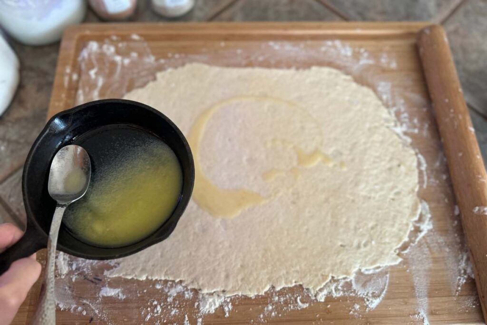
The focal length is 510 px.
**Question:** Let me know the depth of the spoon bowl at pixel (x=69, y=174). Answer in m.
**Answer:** 0.528

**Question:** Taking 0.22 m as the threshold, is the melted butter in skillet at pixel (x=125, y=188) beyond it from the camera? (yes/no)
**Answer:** yes

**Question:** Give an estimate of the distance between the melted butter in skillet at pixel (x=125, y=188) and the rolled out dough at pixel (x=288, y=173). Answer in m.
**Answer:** 0.193

